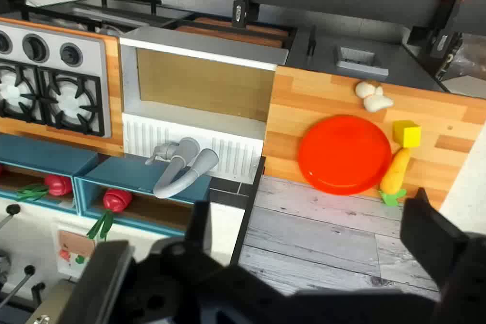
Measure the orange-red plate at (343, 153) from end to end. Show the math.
True size ≈ 18.5 cm
Edge pixels: (298, 155), (390, 155)
Size in the image = 390 - 298 = 92 px
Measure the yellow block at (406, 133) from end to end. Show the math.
True size ≈ 5.1 cm
Edge pixels: (406, 120), (406, 147)
Size in the image = 147 - 120 = 27 px
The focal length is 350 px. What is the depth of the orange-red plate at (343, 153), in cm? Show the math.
Distance = focal length × true size / size in the image = 350 × 18.5 / 92 = 70.4 cm
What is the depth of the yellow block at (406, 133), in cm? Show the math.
Distance = focal length × true size / size in the image = 350 × 5.1 / 27 = 66.1 cm
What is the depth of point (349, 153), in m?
0.732
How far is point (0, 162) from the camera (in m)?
0.813
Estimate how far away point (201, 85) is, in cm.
81.3
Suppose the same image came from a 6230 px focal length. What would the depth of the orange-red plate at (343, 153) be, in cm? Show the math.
Distance = focal length × true size / size in the image = 6230 × 18.5 / 92 = 1252.8 cm
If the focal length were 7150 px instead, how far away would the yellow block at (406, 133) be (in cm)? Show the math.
Distance = focal length × true size / size in the image = 7150 × 5.1 / 27 = 1350.6 cm
